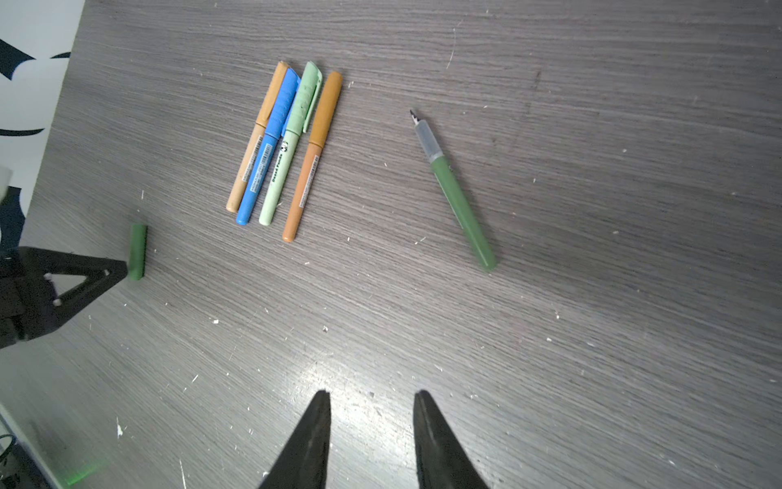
> Which way would a fan aimed from the blue pen at (278, 117) at the dark green pen at (441, 168) push the air, left or right as seen by the camera? Format: JSON
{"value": "right"}
> If the column index for the blue pen at (278, 117) were accidentally copied from the dark green pen at (441, 168), would it be too small or too large, with columns numbered left to right? Format: JSON
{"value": "too large"}
> Turn the image upside down: which of the ochre cap at (332, 87) or the dark green pen at (441, 168) would now appear higher? Format: JSON
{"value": "the dark green pen"}
